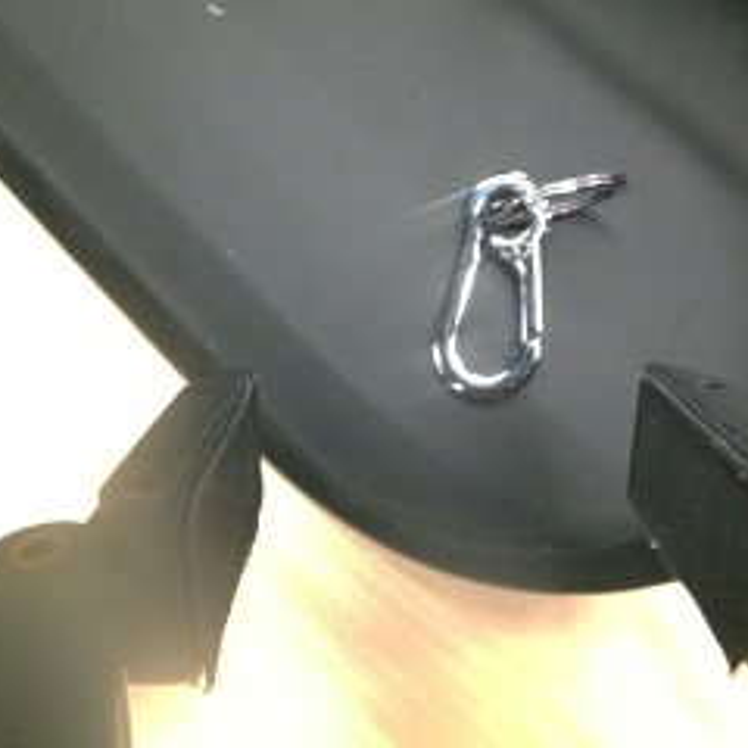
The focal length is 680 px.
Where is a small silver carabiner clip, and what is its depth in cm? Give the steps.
Pixel: (512, 207)
Edge pixels: (452, 387), (550, 185)
Span in the image = sqrt((550 - 452)**2 + (387 - 185)**2) = 225 px
Physical span ~ 5.1 cm
Distance from the camera = focal length * physical span / span in the image = 680 * 5.1 / 225 = 15.4 cm
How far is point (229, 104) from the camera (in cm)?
15.8
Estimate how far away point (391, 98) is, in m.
0.156
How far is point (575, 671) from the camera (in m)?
0.147
